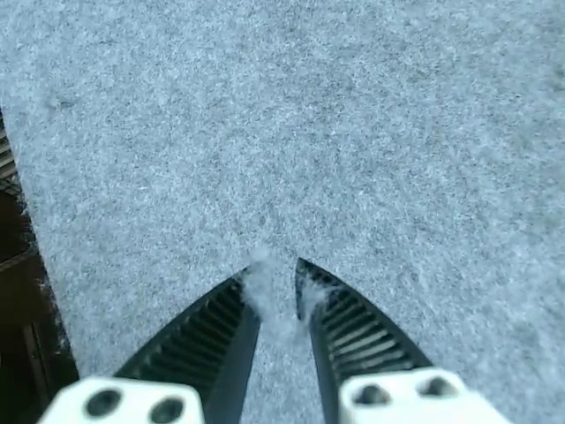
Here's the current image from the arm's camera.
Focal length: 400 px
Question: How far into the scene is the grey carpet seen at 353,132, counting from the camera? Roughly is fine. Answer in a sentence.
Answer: As far as I can tell, the grey carpet seen at 353,132 is 0.20 m from the camera.

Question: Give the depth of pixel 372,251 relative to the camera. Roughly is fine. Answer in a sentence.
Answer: The distance between the lens and pixel 372,251 is 0.18 m.

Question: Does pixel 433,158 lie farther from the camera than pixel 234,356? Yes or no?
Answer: yes

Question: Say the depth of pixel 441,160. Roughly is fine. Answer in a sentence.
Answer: From where the picture was taken, pixel 441,160 is about 0.19 m away.

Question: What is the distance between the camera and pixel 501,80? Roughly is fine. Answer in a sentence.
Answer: The depth of pixel 501,80 is 0.19 m.

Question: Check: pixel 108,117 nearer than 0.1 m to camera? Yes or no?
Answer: no

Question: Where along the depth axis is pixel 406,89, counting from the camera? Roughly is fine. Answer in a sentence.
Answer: Along the camera's viewing axis, pixel 406,89 is 0.20 m out.

